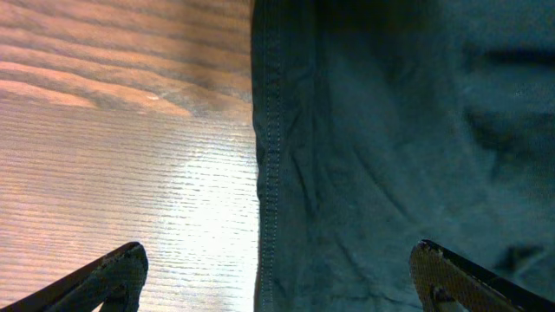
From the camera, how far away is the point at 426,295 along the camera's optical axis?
8.6cm

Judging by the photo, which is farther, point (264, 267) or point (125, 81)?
point (264, 267)

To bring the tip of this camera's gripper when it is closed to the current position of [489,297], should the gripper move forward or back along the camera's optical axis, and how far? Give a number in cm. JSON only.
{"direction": "back", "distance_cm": 3.2}

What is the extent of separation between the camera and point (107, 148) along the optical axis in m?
0.18

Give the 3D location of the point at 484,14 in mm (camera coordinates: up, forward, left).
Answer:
(92, 179, -132)

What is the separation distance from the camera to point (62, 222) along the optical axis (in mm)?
196

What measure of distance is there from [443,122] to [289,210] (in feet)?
0.41

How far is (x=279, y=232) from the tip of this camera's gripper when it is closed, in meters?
0.12

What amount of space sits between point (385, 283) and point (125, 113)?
0.767ft

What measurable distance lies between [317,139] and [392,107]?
5.6 cm

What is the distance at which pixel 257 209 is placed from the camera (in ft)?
0.67

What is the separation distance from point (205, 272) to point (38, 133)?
0.484 feet

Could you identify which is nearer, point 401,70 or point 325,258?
point 401,70

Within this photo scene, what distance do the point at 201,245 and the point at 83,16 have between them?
166 mm

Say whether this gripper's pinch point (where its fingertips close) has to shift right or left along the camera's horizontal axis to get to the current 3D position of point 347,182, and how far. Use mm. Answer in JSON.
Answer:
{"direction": "right", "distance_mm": 49}

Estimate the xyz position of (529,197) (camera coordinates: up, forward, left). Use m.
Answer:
(-0.032, 0.216, -0.194)

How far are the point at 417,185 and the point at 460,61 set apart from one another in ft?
0.29

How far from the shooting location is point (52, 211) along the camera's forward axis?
0.633ft

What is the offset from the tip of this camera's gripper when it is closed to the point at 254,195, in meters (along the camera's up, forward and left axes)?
(0.006, 0.107, 0.017)

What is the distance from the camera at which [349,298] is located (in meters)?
0.23

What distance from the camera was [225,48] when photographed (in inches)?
6.88

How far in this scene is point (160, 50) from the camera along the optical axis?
0.17 m

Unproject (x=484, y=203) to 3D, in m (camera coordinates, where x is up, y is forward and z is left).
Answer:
(-0.036, 0.215, -0.157)

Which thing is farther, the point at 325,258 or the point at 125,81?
the point at 325,258

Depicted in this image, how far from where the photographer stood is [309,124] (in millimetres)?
190
